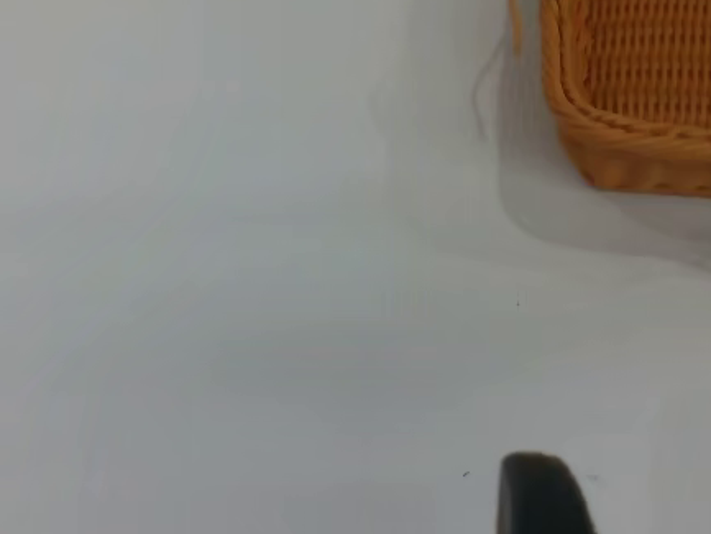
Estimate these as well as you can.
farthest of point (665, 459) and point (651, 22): point (651, 22)
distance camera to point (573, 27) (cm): 53.7
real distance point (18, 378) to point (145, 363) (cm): 6.3
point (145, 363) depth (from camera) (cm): 51.0
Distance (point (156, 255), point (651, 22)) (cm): 31.3
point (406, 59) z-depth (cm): 59.9
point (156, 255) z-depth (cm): 53.9
